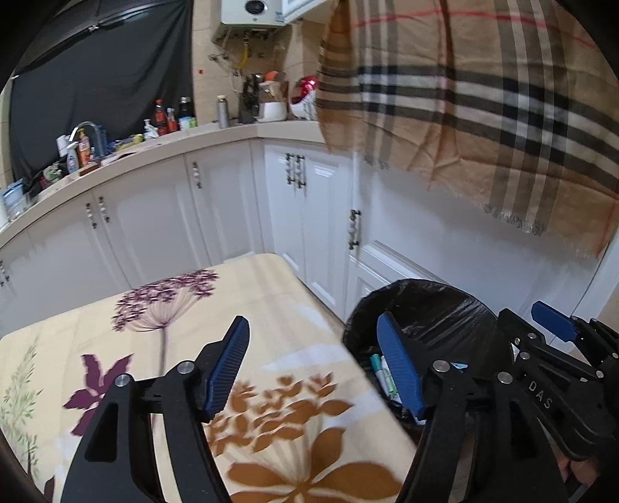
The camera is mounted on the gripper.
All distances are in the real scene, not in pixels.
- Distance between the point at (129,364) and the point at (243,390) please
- 142 millimeters.
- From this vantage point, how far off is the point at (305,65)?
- 984 millimeters.
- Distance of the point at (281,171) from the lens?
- 896 millimeters.
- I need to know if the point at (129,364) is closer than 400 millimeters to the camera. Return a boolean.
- True
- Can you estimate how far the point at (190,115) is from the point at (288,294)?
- 1471 millimeters.
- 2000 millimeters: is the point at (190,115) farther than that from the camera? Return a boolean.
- False
